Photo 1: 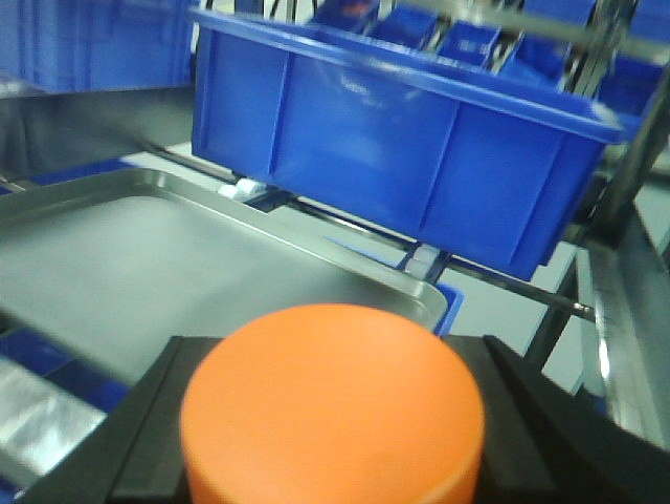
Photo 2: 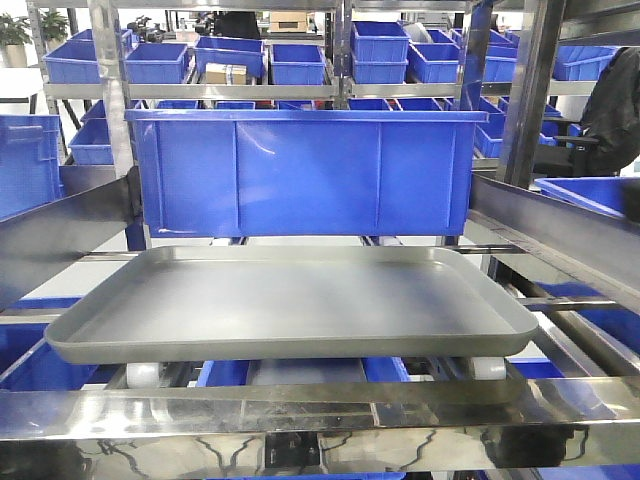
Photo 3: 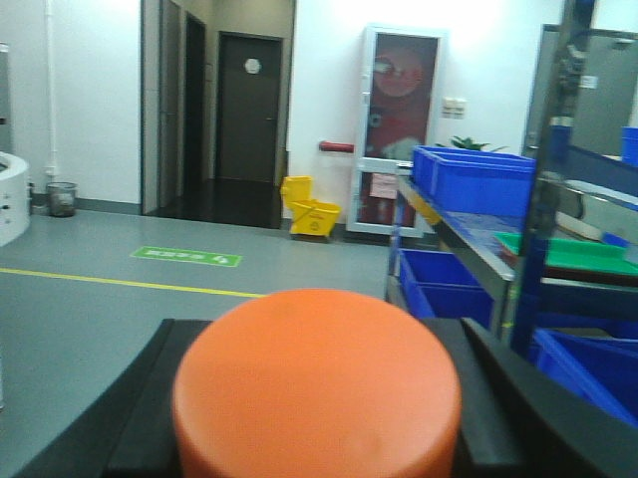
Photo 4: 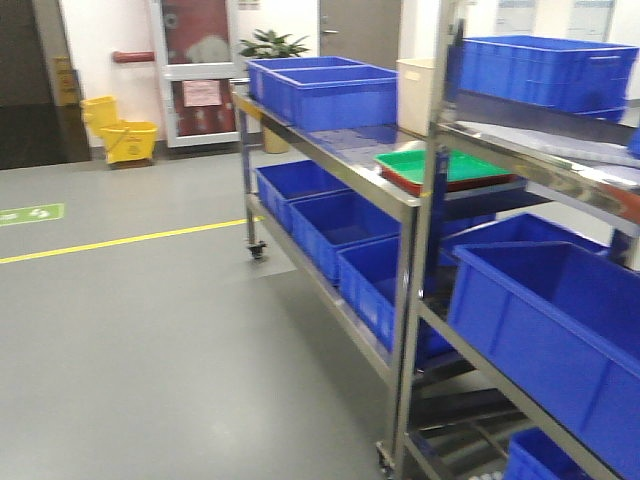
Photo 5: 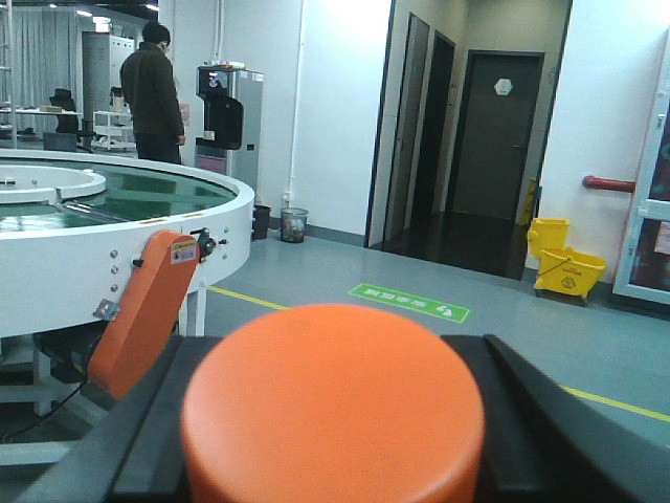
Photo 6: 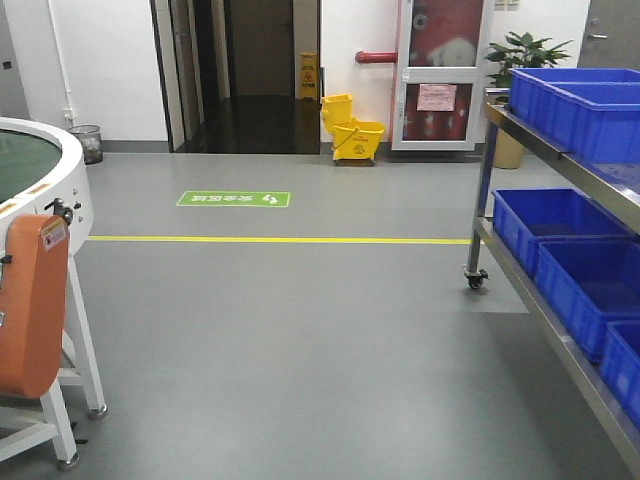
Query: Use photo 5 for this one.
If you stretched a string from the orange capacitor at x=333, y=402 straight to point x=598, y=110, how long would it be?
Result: approx 4051 millimeters
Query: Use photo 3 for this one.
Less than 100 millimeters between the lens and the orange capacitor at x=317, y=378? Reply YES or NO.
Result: YES.
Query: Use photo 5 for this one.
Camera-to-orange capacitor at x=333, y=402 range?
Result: I'd estimate 75 millimeters.
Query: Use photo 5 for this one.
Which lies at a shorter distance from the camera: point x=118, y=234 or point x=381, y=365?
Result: point x=381, y=365
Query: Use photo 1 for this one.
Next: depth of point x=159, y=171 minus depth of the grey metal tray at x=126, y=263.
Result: Point x=159, y=171 is farther by 143 millimeters.
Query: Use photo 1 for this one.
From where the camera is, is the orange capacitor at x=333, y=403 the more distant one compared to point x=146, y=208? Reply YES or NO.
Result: NO.
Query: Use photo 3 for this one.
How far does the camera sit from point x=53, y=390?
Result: The camera is 1988 millimeters from point x=53, y=390.
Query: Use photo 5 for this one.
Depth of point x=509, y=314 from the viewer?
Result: The camera is 3292 millimeters from point x=509, y=314.
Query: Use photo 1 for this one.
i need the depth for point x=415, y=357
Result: About 88 millimeters from the camera.
